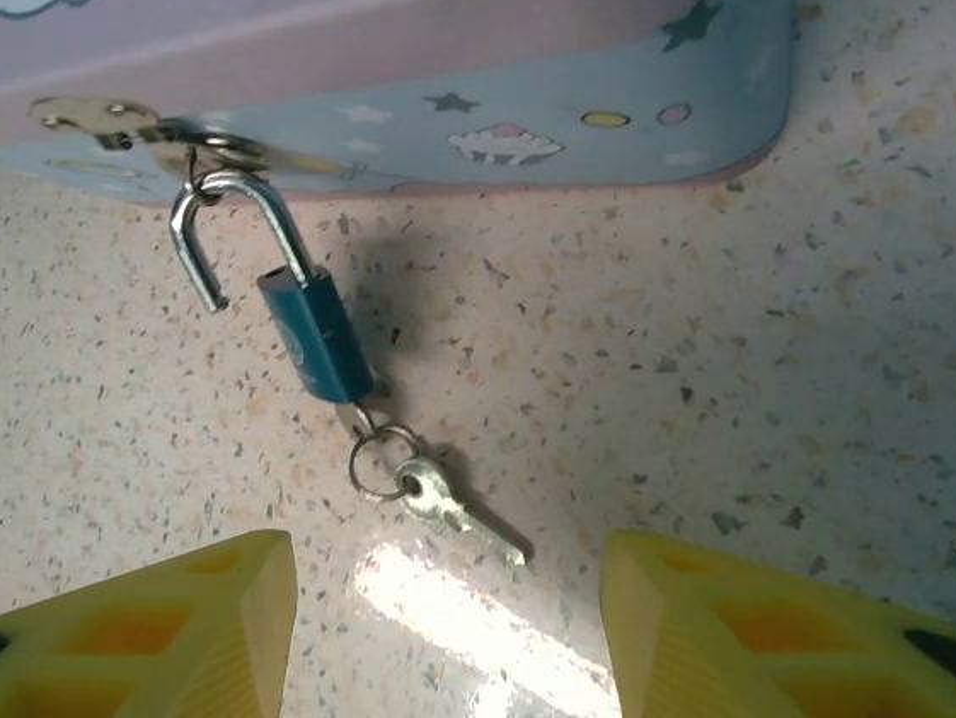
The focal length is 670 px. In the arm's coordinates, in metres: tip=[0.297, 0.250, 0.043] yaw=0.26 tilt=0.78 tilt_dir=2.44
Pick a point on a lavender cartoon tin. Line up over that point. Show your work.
Lavender cartoon tin: at (452, 36)
Where the gripper would land: (537, 528)
Error right in the picture: about 0.022 m (measured in the arm's xy plane; from this camera angle, the point appears left of the landing spot)
Error up in the picture: about 0.054 m
Picture right, in the arm's axes = (cos(yaw), sin(yaw)) = (cos(0.26), sin(0.26)) = (0.966, 0.257)
Picture up, in the arm's axes = (-sin(yaw), cos(yaw)) = (-0.257, 0.966)
Move = error right * picture right + error up * picture up = 0.022 * (0.966, 0.257) + 0.054 * (-0.257, 0.966) = (0.007, 0.058) m
New position = tip + move = (0.297, 0.250) + (0.007, 0.058) = (0.304, 0.308) m
Distance to move = sqrt(0.007^2 + 0.058^2) = 0.058 m
Lined up already (within 0.02 m)? 0.058 >= 0.02, so no
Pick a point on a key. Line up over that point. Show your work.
Key: at (467, 514)
Where the gripper would land: (537, 528)
Error right in the picture: about -0.014 m
Error up in the picture: about 0.002 m
Picture right, in the arm's axes = (cos(yaw), sin(yaw)) = (cos(0.26), sin(0.26)) = (0.966, 0.257)
Picture up, in the arm's axes = (-sin(yaw), cos(yaw)) = (-0.257, 0.966)
Move = error right * picture right + error up * picture up = -0.014 * (0.966, 0.257) + 0.002 * (-0.257, 0.966) = (-0.014, -0.002) m
New position = tip + move = (0.297, 0.250) + (-0.014, -0.002) = (0.283, 0.248) m
Distance to move = sqrt((-0.014)^2 + (-0.002)^2) = 0.014 m
Lined up already (within 0.02 m)? 0.014 < 0.02, so yes
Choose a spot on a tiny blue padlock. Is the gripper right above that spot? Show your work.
Tiny blue padlock: at (314, 335)
Where the gripper would land: (537, 528)
Error right in the picture: about -0.032 m
Error up in the picture: about 0.035 m
Picture right, in the arm's axes = (cos(yaw), sin(yaw)) = (cos(0.26), sin(0.26)) = (0.966, 0.257)
Picture up, in the arm's axes = (-sin(yaw), cos(yaw)) = (-0.257, 0.966)
Move = error right * picture right + error up * picture up = -0.032 * (0.966, 0.257) + 0.035 * (-0.257, 0.966) = (-0.040, 0.026) m
New position = tip + move = (0.297, 0.250) + (-0.040, 0.026) = (0.257, 0.276) m
Distance to move = sqrt((-0.040)^2 + 0.026^2) = 0.048 m
Lined up (within 0.02 m)? 0.048 >= 0.02, so no
